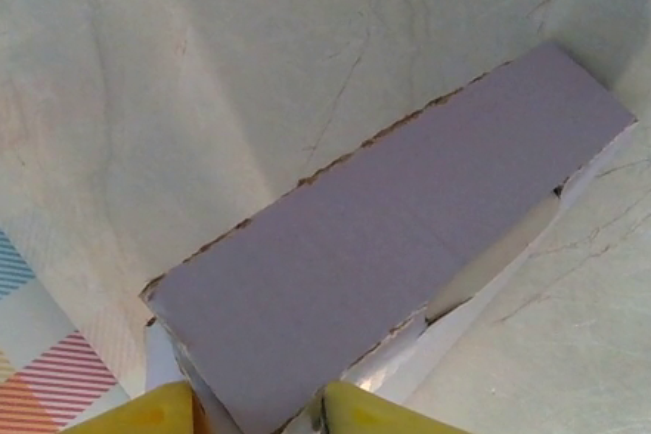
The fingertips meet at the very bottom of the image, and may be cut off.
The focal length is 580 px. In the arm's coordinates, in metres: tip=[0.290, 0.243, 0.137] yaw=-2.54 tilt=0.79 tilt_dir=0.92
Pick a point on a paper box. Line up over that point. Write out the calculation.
Paper box: at (353, 279)
Where the gripper would land: (259, 415)
Error right in the image ≈ 0.000 m
Error up in the image ≈ 0.013 m
Image right, in the arm's axes = (cos(yaw), sin(yaw)) = (cos(-2.54), sin(-2.54)) = (-0.824, -0.566)
Image up, in the arm's axes = (-sin(yaw), cos(yaw)) = (0.566, -0.824)
Move = error right × image right + error up × image up = 0.000 × (-0.824, -0.566) + 0.013 × (0.566, -0.824) = (0.007, -0.011) m
Target = tip + move = (0.290, 0.243) + (0.007, -0.011) = (0.297, 0.232) m
Distance to move = √(0.007² + (-0.011)²) = 0.013 m
Lined up already (within 0.02 m)? 0.013 < 0.02, so yes
